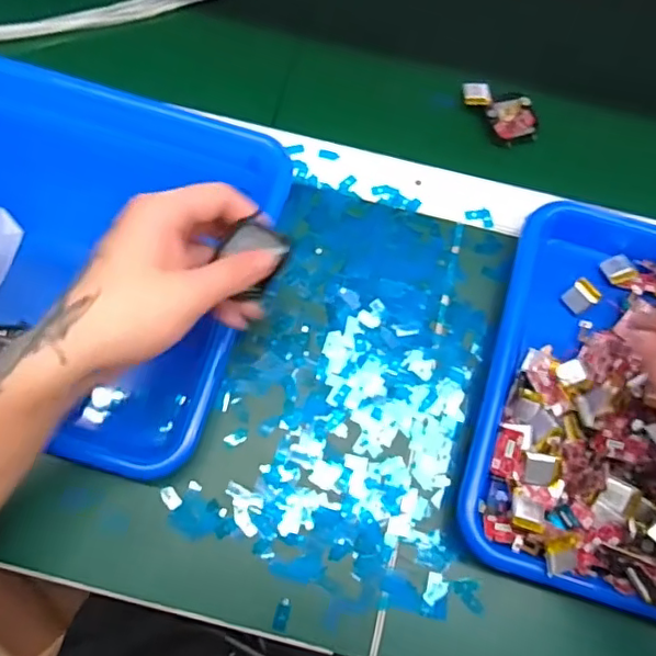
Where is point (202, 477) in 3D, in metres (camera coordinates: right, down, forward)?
(-0.081, 0.096, 0.395)

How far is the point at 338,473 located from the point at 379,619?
0.090 metres

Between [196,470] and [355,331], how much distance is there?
0.140 m

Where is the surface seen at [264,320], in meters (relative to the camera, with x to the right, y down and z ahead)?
(-0.044, -0.005, 0.425)

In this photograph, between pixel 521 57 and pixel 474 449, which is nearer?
pixel 474 449

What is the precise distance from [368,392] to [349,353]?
0.096ft

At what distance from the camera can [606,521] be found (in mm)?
359

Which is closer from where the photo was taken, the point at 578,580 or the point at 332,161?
the point at 578,580

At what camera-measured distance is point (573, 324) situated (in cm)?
42.0

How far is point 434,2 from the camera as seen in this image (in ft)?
3.198

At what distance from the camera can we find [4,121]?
531 millimetres

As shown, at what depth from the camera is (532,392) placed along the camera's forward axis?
39.2 cm

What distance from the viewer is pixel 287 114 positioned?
1.140 meters

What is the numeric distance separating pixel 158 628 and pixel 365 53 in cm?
94.1

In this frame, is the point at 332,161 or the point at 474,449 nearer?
the point at 474,449

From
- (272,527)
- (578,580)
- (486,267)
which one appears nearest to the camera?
(578,580)

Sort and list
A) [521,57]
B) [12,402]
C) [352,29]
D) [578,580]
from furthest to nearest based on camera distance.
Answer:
[352,29] > [521,57] > [578,580] > [12,402]

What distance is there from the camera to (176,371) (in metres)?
0.416

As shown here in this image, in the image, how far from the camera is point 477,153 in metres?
0.991

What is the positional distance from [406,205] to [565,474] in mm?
217

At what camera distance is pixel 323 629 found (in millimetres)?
370

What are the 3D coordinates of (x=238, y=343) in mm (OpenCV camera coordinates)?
(-61, 11, 418)

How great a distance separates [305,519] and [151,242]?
0.198 meters
